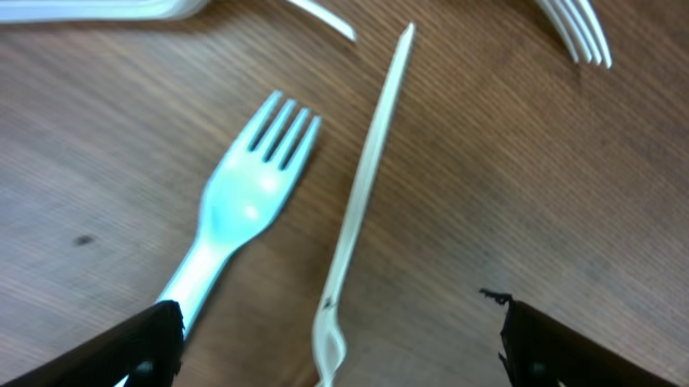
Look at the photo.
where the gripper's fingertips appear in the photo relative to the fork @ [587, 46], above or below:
below
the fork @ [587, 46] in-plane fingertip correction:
9.1 cm right; 6.5 cm up
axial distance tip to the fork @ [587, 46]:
6.9 cm
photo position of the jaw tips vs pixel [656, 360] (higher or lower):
higher
